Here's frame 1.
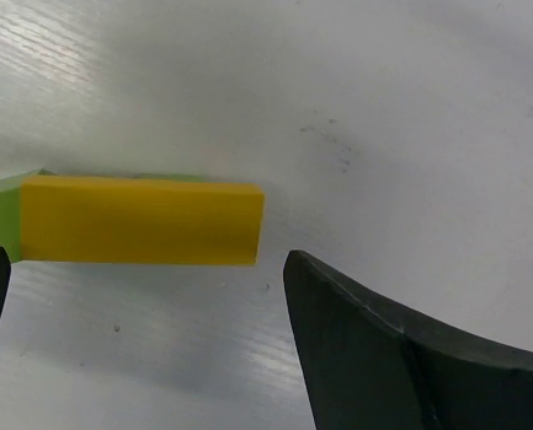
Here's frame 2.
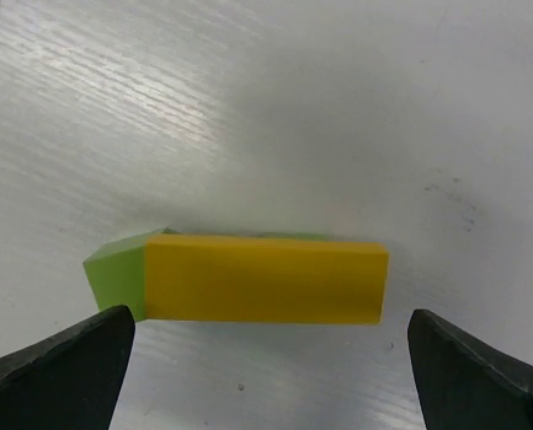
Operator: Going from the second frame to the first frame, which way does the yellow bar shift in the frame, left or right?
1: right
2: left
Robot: 2
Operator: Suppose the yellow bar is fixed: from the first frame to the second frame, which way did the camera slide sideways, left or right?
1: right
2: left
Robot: 2
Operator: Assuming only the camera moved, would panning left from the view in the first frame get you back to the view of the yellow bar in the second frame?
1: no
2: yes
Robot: 2
